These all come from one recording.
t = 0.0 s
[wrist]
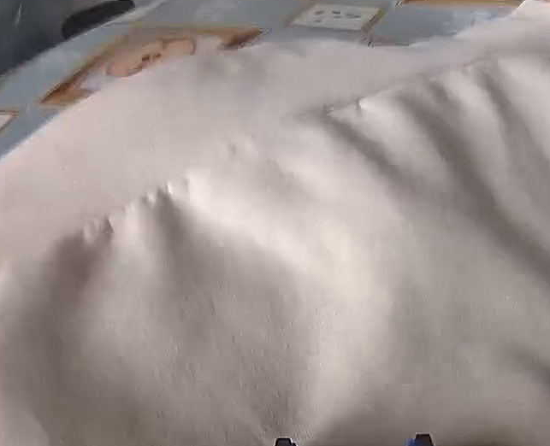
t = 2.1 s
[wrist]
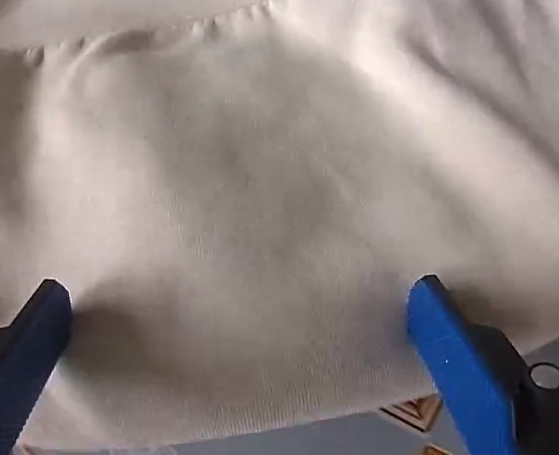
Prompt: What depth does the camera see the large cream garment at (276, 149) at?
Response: 14.6 cm

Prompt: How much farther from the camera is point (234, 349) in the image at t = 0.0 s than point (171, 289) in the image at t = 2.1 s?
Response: 2.2 cm

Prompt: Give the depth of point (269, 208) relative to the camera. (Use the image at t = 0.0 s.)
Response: 17.1 cm

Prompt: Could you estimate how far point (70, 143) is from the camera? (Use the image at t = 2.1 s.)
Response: 14.8 cm

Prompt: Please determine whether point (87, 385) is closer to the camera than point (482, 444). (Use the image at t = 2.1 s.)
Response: Nope

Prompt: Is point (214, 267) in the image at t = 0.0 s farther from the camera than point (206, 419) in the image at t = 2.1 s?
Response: Yep

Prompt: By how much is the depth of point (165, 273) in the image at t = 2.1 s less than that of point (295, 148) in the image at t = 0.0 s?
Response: 6.2 cm

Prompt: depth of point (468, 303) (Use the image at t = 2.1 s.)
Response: 11.7 cm

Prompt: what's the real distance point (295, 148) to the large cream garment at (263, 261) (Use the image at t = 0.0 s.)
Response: 4.6 cm

